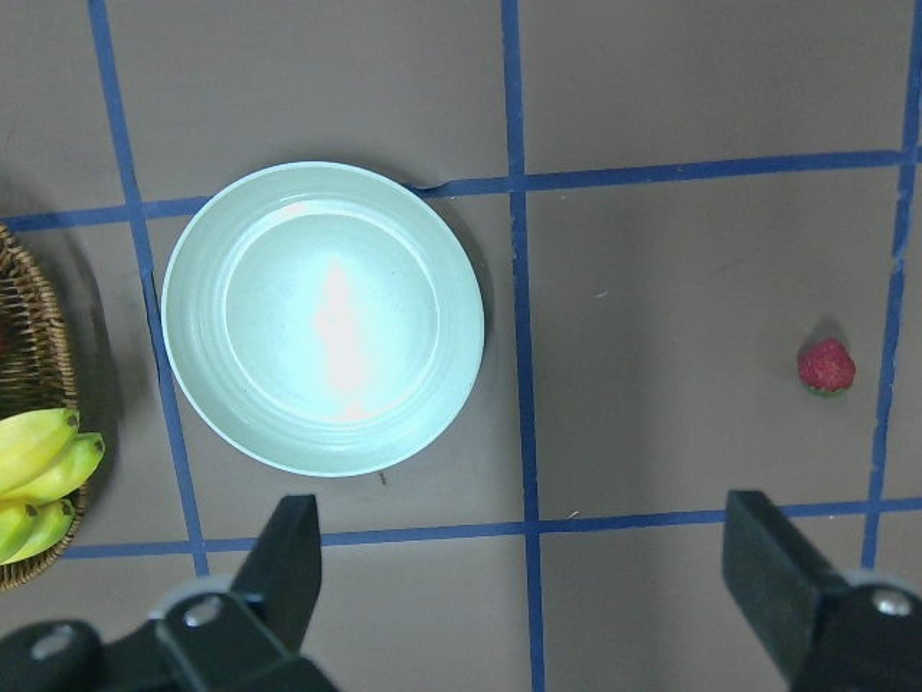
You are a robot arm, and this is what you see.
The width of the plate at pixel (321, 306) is 19.6 cm.
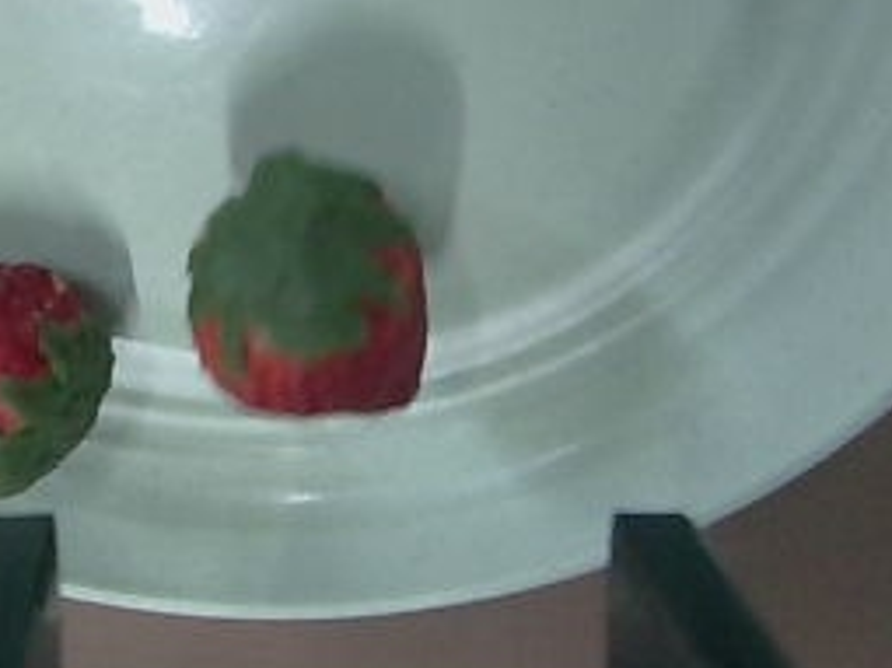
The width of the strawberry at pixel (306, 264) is 3.0 cm.
